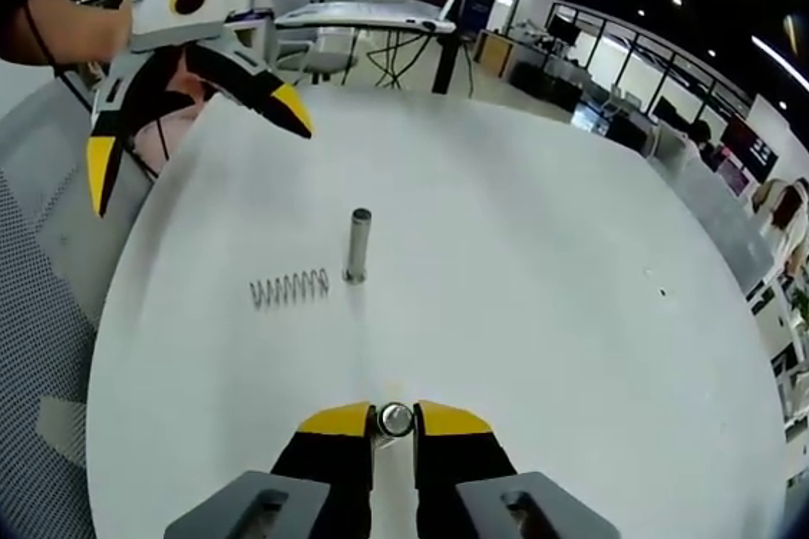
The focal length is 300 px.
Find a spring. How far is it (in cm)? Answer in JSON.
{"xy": [287, 288], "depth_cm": 20.0}
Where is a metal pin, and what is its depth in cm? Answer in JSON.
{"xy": [353, 274], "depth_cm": 20.8}
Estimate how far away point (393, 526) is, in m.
0.118
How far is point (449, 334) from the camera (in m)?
0.197
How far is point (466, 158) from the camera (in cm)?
35.5
